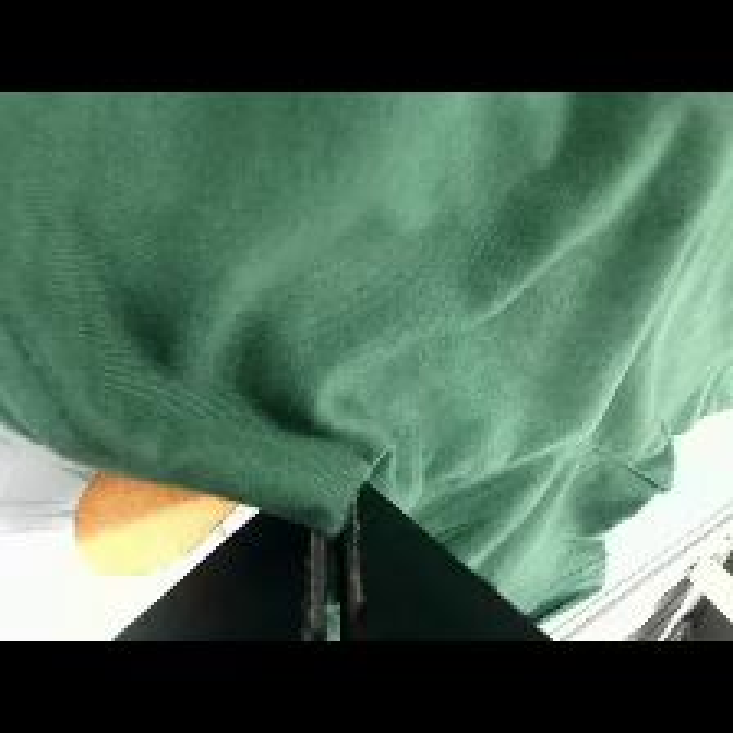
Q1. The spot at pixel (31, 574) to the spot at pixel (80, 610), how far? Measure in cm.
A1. Roughly 1.8 centimetres.

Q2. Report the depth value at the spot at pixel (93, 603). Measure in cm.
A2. Roughly 15.3 centimetres.

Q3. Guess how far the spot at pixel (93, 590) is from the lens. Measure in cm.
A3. Roughly 15.1 centimetres.

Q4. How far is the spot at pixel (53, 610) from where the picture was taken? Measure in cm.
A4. Roughly 14.7 centimetres.

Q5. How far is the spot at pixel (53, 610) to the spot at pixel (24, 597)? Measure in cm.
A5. Roughly 0.9 centimetres.

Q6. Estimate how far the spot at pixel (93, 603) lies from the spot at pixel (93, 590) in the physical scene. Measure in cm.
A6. Roughly 0.4 centimetres.

